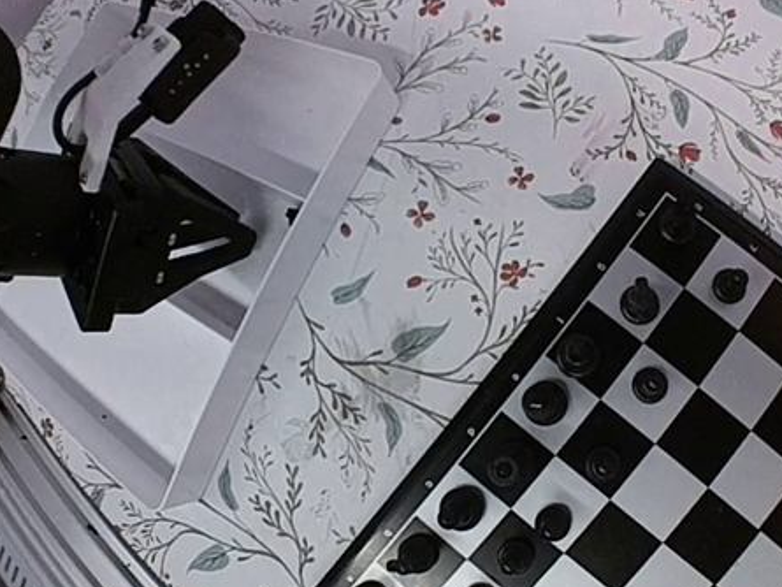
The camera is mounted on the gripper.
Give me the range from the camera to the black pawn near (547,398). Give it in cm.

25.9cm from the camera.

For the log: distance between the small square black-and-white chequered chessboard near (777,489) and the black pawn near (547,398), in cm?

I'd say 11.4cm.

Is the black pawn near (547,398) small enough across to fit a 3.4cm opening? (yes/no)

yes

